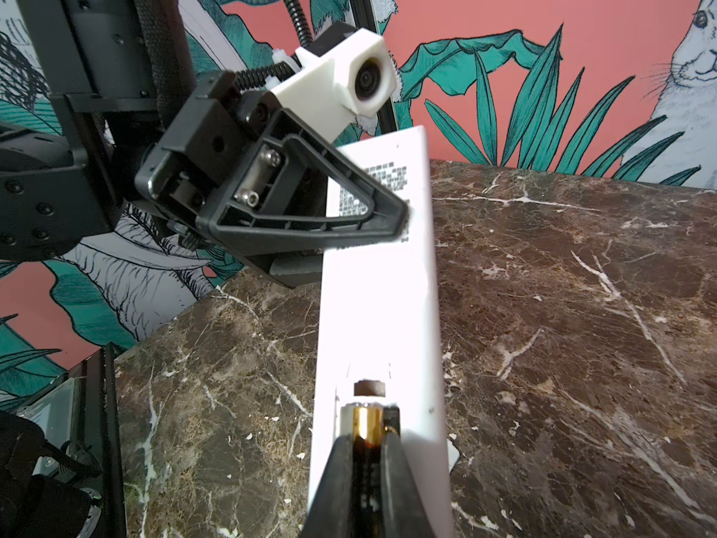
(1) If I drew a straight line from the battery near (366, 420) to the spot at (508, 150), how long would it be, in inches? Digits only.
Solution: 24.5
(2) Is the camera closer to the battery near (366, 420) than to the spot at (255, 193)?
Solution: yes
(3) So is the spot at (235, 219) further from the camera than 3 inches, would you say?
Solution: yes
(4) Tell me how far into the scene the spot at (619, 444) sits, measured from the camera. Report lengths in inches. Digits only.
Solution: 8.6
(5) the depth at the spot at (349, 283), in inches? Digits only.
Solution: 4.9
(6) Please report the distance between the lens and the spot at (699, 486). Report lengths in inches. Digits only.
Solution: 7.5
